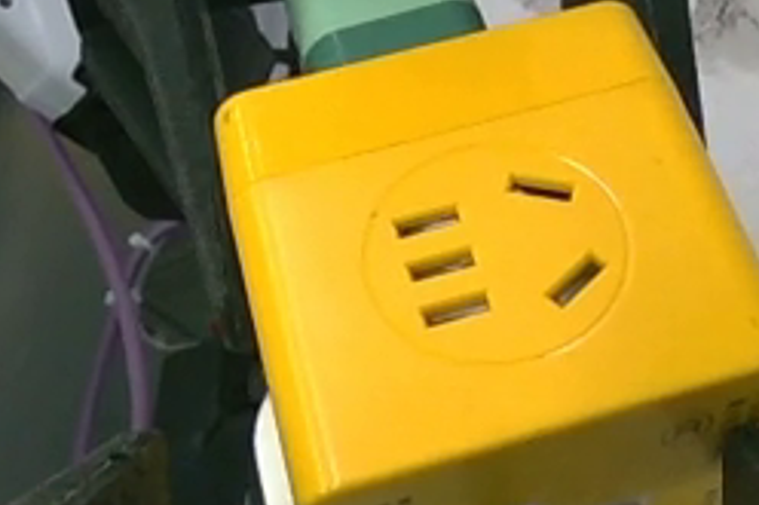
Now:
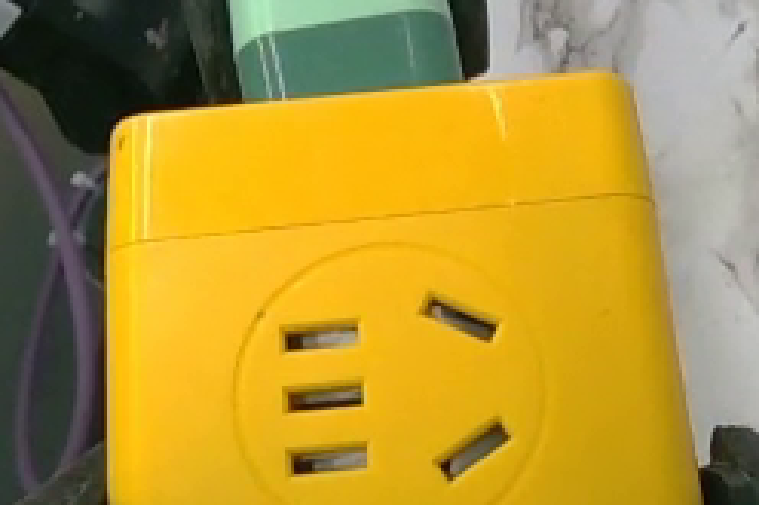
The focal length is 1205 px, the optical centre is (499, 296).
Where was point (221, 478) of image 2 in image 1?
moved
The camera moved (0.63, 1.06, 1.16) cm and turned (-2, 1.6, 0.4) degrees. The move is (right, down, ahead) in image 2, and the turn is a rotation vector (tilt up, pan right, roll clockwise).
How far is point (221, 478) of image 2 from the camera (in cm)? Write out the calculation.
In image 1: it moved, so can't triangulate
Depth ≈ 11.4 cm
